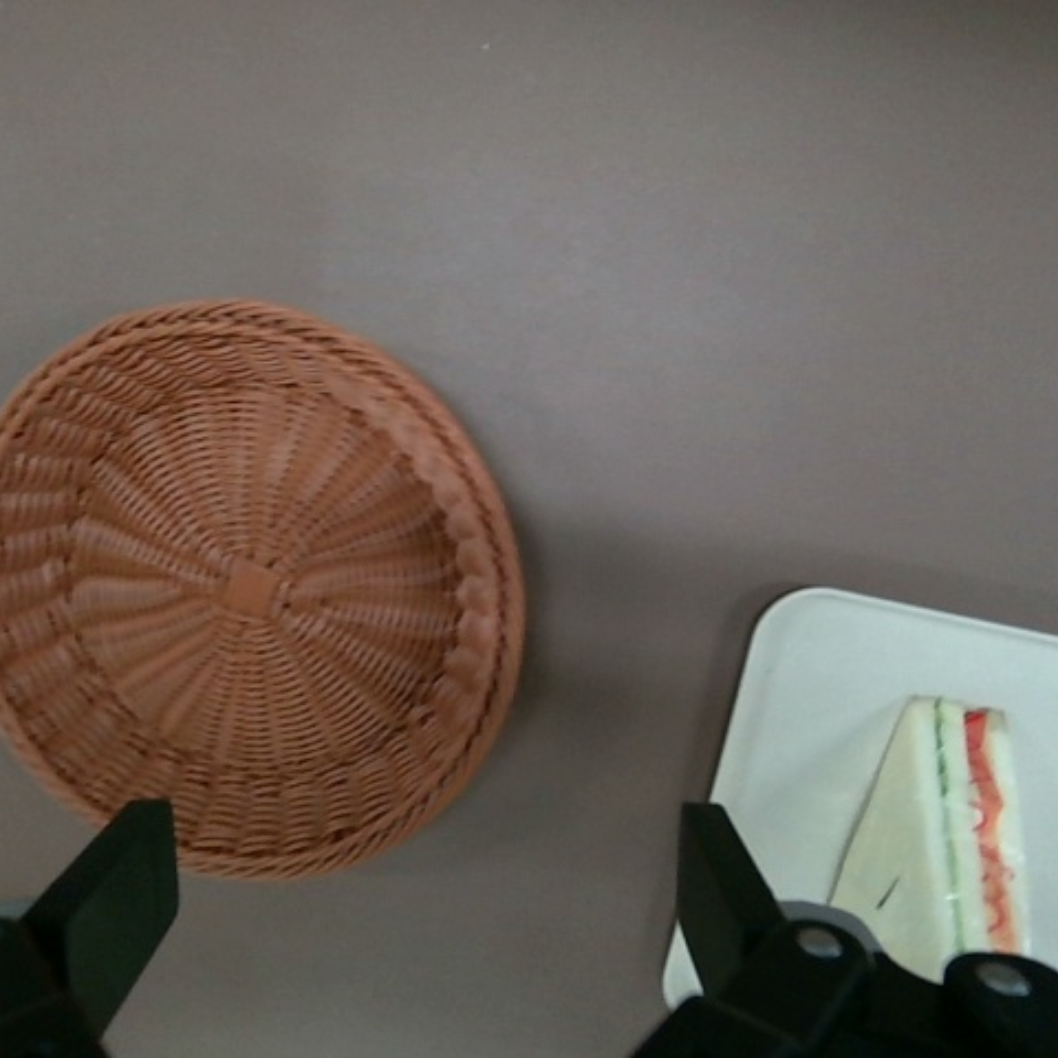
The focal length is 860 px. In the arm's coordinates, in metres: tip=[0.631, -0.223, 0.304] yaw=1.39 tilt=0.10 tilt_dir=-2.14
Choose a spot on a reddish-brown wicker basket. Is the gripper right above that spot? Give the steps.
Reddish-brown wicker basket: pixel (239, 585)
Going straight down, the gripper lands at: (516, 586)
Offset right in the image ~ -0.154 m
Offset up in the image ~ -0.010 m
Image right, in the arm's axes = (cos(yaw), sin(yaw)) = (cos(1.39), sin(1.39)) = (0.180, 0.984)
Image up, in the arm's axes = (-sin(yaw), cos(yaw)) = (-0.984, 0.180)
Move = offset right * image right + offset up * image up = -0.154 * (0.180, 0.984) + (-0.010) * (-0.984, 0.180) = (-0.018, -0.153) m
Goal = tip + move = (0.631, -0.223) + (-0.018, -0.153) = (0.613, -0.376) m
Length of the move = sqrt((-0.018)**2 + (-0.153)**2) = 0.154 m
Lined up (within 0.02 m)? 0.154 >= 0.02, so no
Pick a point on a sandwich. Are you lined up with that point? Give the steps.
Sandwich: pixel (942, 840)
Going straight down, the gripper lands at: (516, 586)
Offset right in the image ~ 0.201 m
Offset up in the image ~ -0.122 m
Image right, in the arm's axes = (cos(yaw), sin(yaw)) = (cos(1.39), sin(1.39)) = (0.180, 0.984)
Image up, in the arm's axes = (-sin(yaw), cos(yaw)) = (-0.984, 0.180)
Move = offset right * image right + offset up * image up = 0.201 * (0.180, 0.984) + (-0.122) * (-0.984, 0.180) = (0.156, 0.176) m
Goal = tip + move = (0.631, -0.223) + (0.156, 0.176) = (0.787, -0.047) m
Length of the move = sqrt(0.156**2 + 0.176**2) = 0.235 m
Lined up (within 0.02 m)? 0.235 >= 0.02, so no
